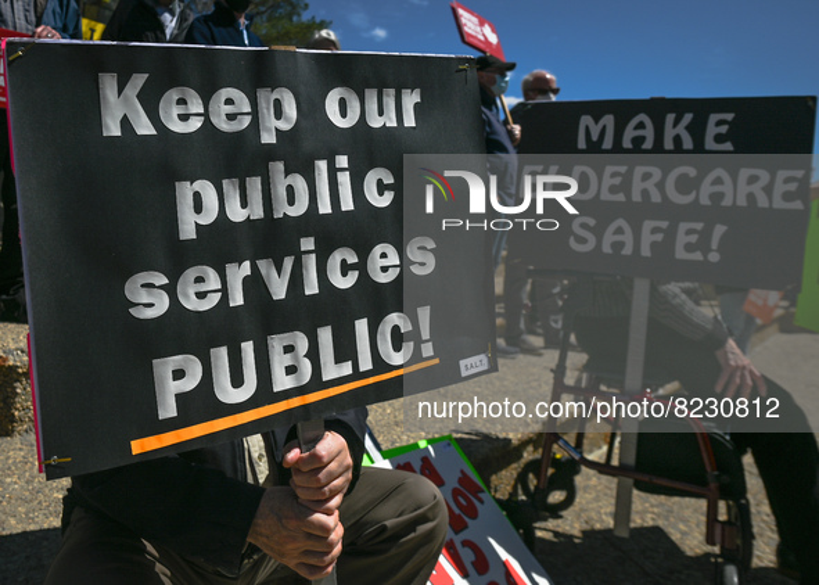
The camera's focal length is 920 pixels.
Operator: Verify: width of the black protest placard near column 233, row 239 > 0.4 m? (Y/N)
Robot: Y
Operator: How far does the camera sit from the black protest placard near column 233, row 239? Measure in m.
Robot: 1.54 m
Operator: How long is it, the orange stripe on sign? Measure in m.
Robot: 0.52 m
